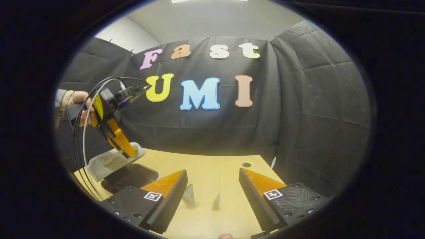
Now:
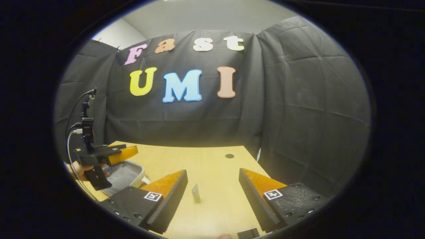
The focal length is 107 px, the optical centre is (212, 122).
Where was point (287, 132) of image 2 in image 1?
[302, 141]
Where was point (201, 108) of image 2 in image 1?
[219, 117]
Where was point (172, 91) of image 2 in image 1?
[189, 98]
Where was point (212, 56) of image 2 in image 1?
[229, 64]
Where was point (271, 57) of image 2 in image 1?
[287, 65]
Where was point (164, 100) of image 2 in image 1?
[181, 107]
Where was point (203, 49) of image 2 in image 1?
[220, 56]
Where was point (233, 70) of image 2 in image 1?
[251, 79]
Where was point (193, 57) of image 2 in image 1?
[210, 65]
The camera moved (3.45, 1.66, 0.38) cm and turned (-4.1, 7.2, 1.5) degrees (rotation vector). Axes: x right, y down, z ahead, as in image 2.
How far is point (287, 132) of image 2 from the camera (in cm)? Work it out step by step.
In image 1: (302, 141)
Lens distortion: too large to triangulate
Depth by eye ≈ 61.8 cm
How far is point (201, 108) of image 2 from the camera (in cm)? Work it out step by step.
In image 1: (219, 117)
Lens distortion: small
Corrected for the turn = (219, 117) rotated by (4.1, -7.2, -1.5) degrees = (205, 109)
Parallax in x = 205 - 201 = 4 px, too small to triangulate
Depth by eye ≈ 84.8 cm
